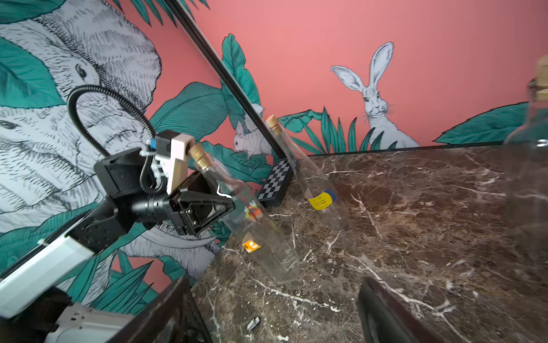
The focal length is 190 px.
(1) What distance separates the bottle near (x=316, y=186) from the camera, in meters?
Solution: 0.455 m from the camera.
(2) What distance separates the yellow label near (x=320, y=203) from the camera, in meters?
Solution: 0.472 m from the camera.
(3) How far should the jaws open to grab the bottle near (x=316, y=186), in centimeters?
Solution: 5.5 cm or so.
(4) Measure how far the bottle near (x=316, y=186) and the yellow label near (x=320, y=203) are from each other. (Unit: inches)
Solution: Best guess: 1.7 in.
